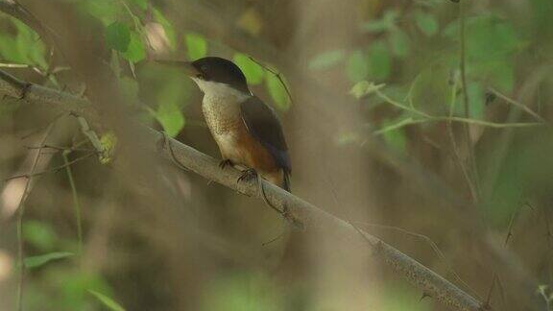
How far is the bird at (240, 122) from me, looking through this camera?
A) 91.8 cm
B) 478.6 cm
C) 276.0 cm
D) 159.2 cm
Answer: D)
